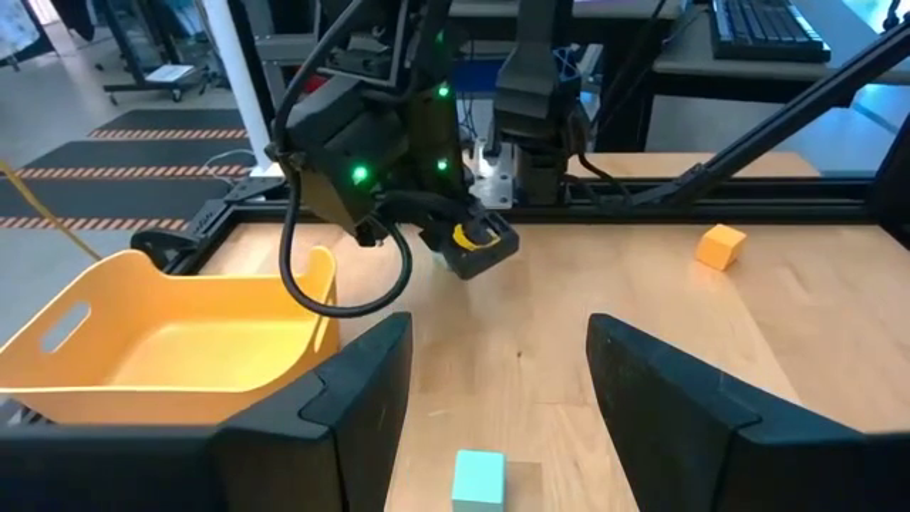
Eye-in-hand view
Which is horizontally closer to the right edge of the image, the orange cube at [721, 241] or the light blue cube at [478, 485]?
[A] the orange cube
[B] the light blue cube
A
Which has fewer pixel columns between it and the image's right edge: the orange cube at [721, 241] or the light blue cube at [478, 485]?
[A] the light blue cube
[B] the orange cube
B
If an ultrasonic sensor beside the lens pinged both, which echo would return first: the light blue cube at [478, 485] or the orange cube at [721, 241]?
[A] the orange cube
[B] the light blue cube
B
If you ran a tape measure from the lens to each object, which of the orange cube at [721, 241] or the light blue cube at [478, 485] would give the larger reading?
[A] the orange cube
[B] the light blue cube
A
